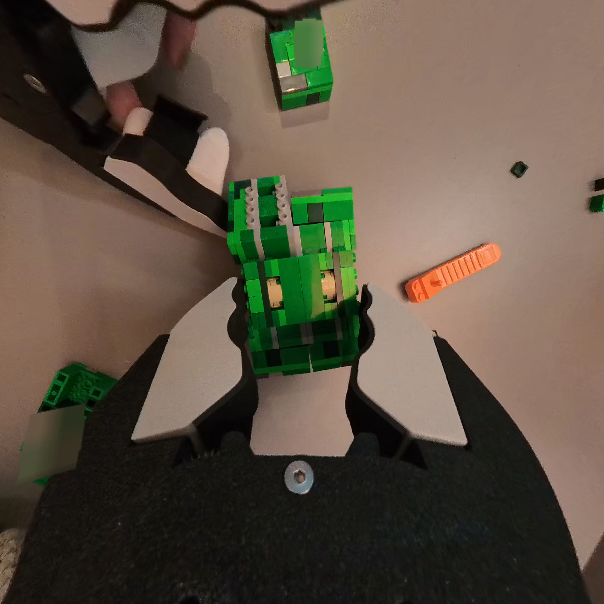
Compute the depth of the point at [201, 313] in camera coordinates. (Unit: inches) 3.9 in
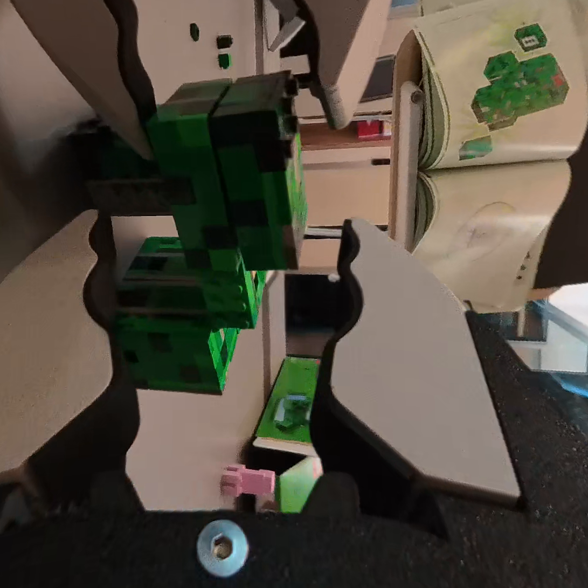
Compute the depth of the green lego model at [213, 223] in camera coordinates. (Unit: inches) 4.8 in
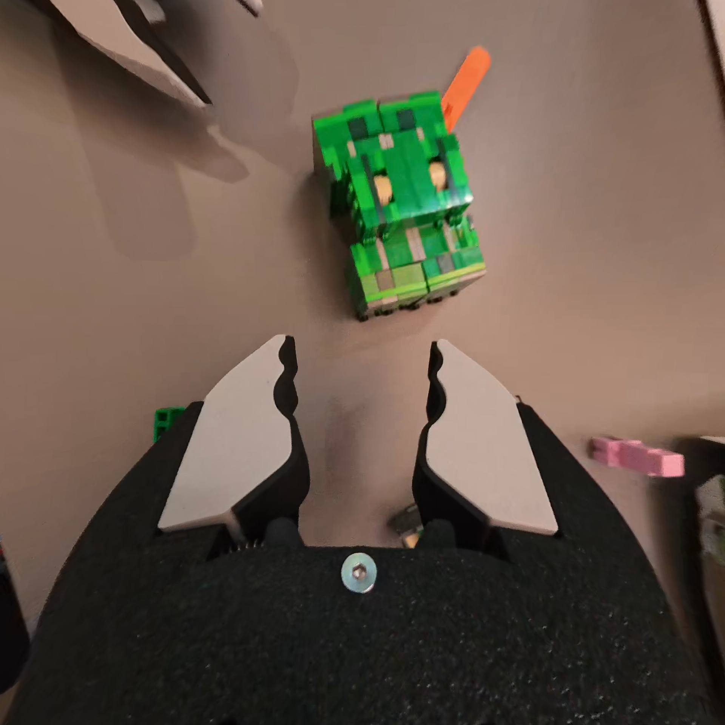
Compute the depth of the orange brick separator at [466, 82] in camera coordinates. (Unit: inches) 7.9 in
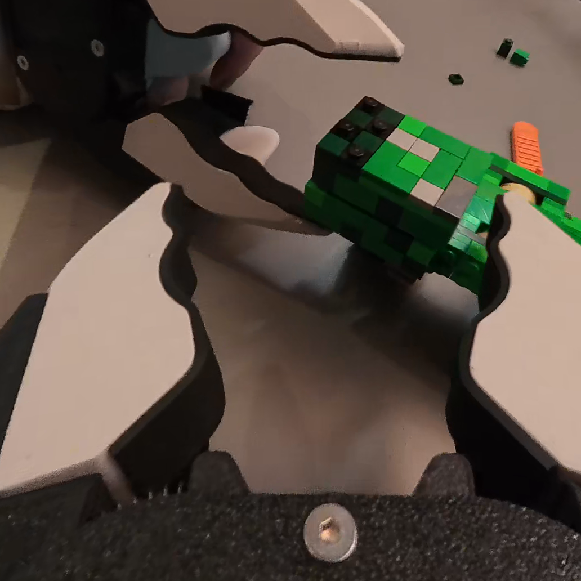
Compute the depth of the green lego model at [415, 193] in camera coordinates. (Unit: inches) 4.9 in
